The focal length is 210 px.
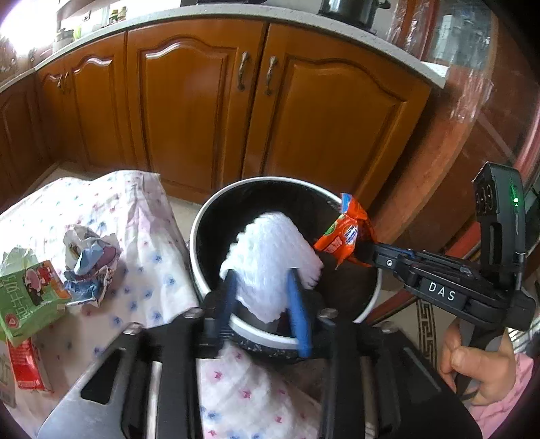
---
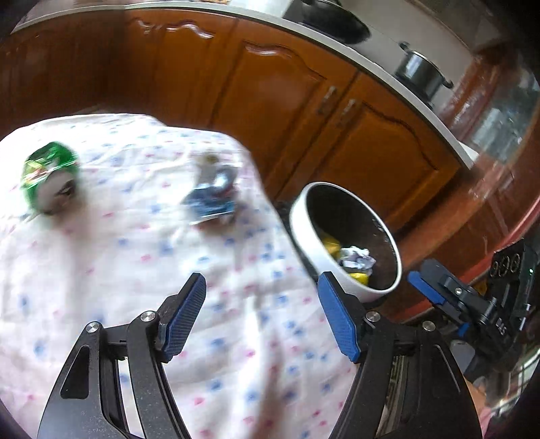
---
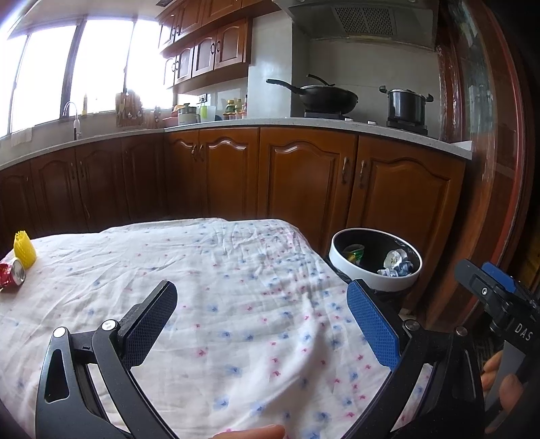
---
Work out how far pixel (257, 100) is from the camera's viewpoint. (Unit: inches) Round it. It's about 47 inches away.
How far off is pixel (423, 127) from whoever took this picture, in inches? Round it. Around 25 inches.
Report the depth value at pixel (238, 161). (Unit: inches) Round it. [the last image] Maybe 41 inches.
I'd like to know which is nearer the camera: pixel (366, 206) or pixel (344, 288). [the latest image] The nearer one is pixel (344, 288).
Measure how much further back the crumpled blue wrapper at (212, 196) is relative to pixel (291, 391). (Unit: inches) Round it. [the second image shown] Looks like 3 inches.
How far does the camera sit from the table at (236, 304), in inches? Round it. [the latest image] It's 11 inches away.
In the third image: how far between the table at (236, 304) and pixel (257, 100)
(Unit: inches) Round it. The distance is about 50 inches.
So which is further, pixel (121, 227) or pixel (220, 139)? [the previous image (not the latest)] I'd go with pixel (220, 139).
